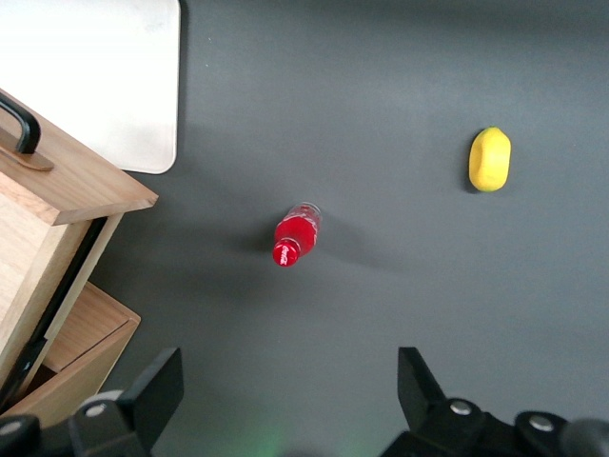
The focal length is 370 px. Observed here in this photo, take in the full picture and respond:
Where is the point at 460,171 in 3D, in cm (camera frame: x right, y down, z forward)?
(22.3, -8.4, 53.9)

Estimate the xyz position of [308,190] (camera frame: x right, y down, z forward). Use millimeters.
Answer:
(0, -58, 566)

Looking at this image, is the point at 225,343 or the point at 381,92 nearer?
the point at 381,92

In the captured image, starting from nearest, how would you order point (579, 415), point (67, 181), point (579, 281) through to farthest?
point (67, 181), point (579, 281), point (579, 415)

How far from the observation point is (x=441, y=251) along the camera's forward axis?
0.569 m

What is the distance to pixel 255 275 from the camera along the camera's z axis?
1.992ft

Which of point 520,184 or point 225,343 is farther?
point 225,343

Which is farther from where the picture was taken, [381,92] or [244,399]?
[244,399]

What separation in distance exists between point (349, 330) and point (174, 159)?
39.6cm

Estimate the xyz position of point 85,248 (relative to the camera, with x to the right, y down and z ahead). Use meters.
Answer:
(-0.220, 0.019, 0.357)

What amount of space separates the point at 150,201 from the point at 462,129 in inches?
16.90

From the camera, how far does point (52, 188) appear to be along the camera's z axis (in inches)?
11.73

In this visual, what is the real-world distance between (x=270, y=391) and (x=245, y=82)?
1.717 feet

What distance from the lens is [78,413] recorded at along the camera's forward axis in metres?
0.094

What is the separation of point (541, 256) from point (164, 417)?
594 millimetres

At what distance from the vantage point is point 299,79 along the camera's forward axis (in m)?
0.530

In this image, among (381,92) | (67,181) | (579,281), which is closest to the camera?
(67,181)

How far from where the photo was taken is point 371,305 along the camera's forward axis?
60.0 centimetres

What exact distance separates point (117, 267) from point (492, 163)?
2.000 feet

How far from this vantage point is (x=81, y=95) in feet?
1.851

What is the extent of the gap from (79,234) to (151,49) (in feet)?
1.111

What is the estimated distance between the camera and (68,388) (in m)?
0.507

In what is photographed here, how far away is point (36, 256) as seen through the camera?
1.054 feet
